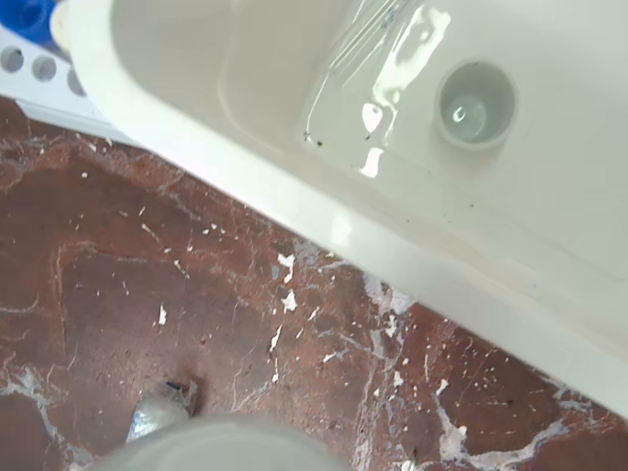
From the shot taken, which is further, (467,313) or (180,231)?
(180,231)

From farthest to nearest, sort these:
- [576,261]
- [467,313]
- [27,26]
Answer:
[576,261], [27,26], [467,313]

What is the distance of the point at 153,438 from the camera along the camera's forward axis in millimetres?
74

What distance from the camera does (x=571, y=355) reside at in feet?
0.429

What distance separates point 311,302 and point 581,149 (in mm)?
188

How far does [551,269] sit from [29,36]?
0.900 ft

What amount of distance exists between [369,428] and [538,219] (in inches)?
6.40

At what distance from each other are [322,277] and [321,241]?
17.7 cm

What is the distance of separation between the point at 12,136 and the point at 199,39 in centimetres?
22.2

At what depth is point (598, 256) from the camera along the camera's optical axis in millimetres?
286

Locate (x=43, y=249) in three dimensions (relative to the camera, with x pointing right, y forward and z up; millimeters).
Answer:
(-171, 348, -10)

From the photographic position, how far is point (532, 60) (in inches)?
11.43

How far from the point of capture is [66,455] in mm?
347

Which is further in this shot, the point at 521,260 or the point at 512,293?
the point at 521,260

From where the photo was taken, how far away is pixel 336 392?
0.317 m

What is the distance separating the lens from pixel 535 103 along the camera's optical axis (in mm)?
291

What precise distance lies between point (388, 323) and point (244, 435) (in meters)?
0.244

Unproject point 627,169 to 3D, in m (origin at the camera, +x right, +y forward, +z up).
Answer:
(0.190, 0.282, 0.037)

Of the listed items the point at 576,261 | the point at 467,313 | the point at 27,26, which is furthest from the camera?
the point at 576,261

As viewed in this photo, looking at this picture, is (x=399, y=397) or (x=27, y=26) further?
(x=399, y=397)

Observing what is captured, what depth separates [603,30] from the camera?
0.282 m

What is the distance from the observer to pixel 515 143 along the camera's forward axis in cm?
29.4

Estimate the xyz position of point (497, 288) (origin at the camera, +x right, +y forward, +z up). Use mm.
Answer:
(53, 138, -15)
